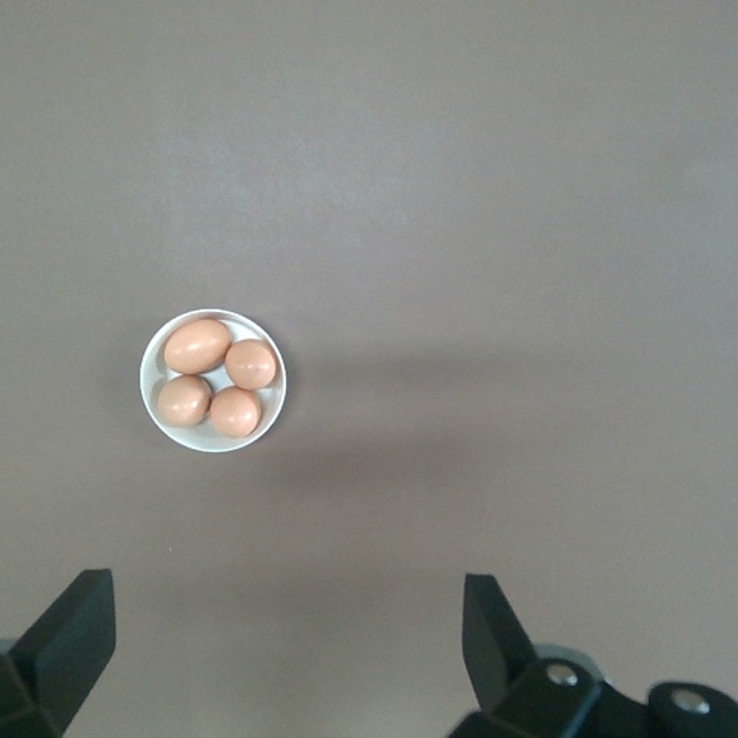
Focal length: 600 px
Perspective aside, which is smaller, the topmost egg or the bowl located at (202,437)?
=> topmost egg
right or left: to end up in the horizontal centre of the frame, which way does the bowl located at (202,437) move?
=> right
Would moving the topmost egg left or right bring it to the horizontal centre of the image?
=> right
